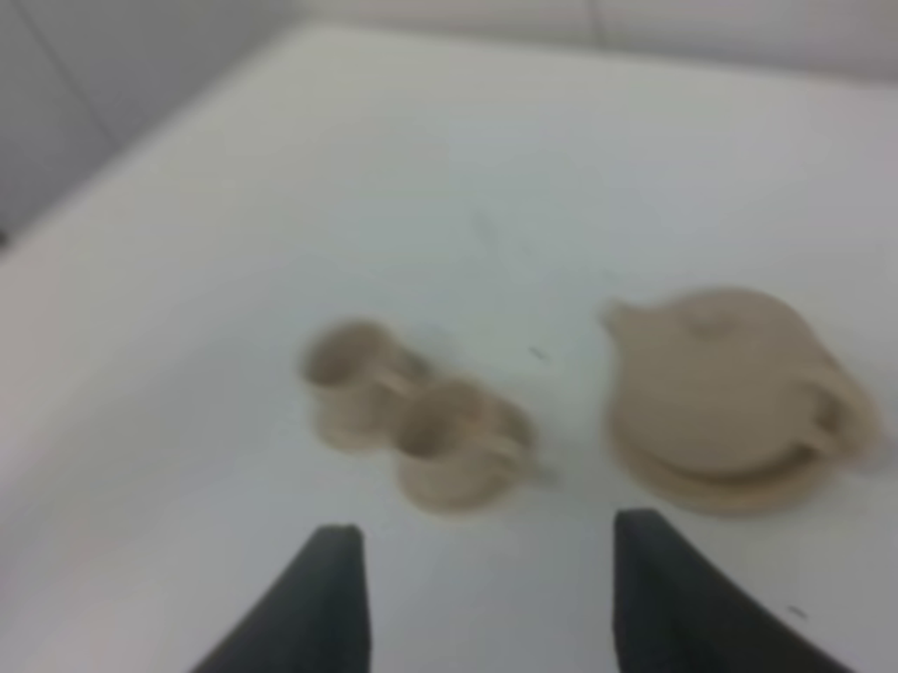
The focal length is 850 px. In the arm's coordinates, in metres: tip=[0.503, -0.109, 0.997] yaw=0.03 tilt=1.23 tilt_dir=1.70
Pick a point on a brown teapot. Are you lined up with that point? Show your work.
Brown teapot: at (717, 379)
Where the gripper would land if lowered straight down: below the picture
Gap right in the picture ≈ 0.069 m
Gap up in the picture ≈ 0.172 m
Picture right, in the arm's axes = (cos(yaw), sin(yaw)) = (cos(0.03), sin(0.03)) = (1.000, 0.030)
Picture up, in the arm's axes = (-sin(yaw), cos(yaw)) = (-0.030, 1.000)
Move = gap right × picture right + gap up × picture up = 0.069 × (1.000, 0.030) + 0.172 × (-0.030, 1.000) = (0.064, 0.174) m
New position = tip + move = (0.503, -0.109) + (0.064, 0.174) = (0.567, 0.065) m
Length of the move = √(0.064² + 0.174²) = 0.185 m
Lined up (within 0.02 m)? 0.185 ≥ 0.02, so no
